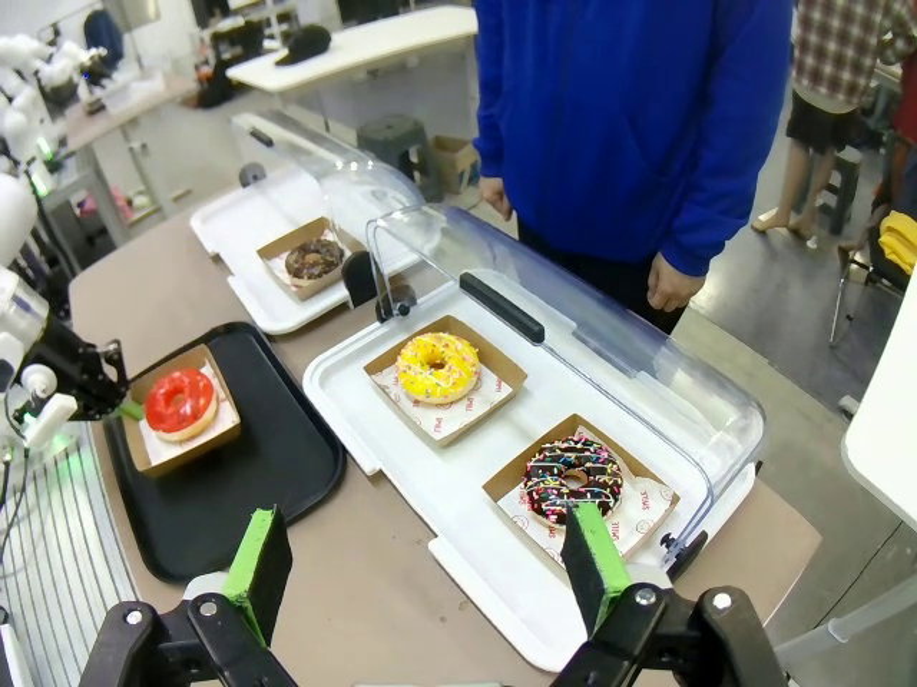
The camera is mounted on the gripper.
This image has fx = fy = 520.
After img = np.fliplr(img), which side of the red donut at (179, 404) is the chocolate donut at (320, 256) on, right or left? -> left
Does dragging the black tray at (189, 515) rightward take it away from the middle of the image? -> no
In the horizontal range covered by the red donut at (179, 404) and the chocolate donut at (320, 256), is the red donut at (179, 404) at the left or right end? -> left
